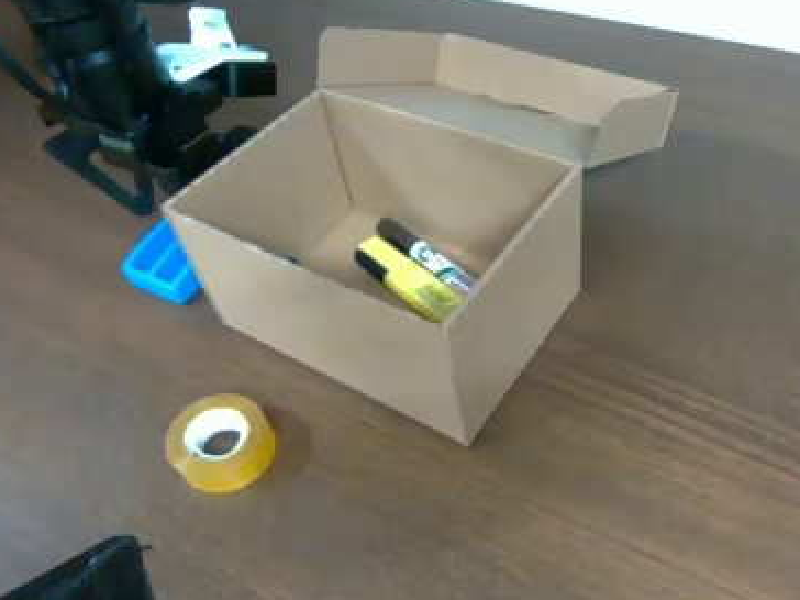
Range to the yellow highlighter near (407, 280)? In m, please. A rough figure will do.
0.46 m
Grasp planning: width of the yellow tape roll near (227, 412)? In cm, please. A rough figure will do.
5 cm
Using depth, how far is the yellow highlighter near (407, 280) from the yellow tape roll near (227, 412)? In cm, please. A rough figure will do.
14 cm
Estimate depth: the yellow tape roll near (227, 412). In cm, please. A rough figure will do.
41 cm
